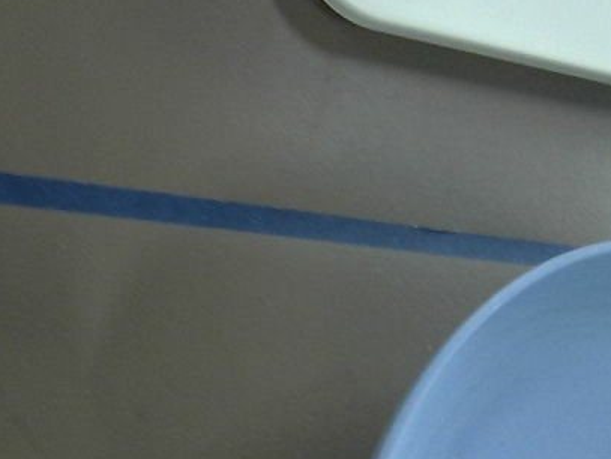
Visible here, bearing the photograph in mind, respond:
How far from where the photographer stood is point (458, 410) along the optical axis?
0.18m

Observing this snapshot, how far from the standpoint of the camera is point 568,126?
0.29 meters

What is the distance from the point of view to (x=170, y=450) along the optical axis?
21.2 cm

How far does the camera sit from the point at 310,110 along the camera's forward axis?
0.25 metres

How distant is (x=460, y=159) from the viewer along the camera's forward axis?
272 mm

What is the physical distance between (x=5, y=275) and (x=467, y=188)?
0.549ft

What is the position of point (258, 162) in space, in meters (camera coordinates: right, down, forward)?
(-0.016, -0.023, 0.241)

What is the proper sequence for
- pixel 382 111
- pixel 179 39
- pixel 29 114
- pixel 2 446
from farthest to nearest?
pixel 382 111
pixel 179 39
pixel 29 114
pixel 2 446

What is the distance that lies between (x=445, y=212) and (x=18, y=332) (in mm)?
155

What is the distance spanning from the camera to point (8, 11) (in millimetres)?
219

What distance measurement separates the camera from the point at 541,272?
0.617 feet

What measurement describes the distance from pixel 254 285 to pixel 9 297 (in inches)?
2.99

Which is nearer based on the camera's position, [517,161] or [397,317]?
[397,317]

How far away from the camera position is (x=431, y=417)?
18.0cm

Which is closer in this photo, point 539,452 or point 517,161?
point 539,452

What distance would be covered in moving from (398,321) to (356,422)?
0.04m

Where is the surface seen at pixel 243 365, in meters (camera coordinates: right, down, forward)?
(-0.020, 0.045, 0.226)

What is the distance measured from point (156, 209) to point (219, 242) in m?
0.02

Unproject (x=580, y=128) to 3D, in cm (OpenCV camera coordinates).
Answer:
(11.4, -4.2, 29.7)

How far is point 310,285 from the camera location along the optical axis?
0.24 m

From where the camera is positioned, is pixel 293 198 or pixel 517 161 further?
pixel 517 161

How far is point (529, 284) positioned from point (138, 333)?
0.12 meters

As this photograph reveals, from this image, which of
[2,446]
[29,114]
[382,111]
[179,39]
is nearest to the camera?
[2,446]
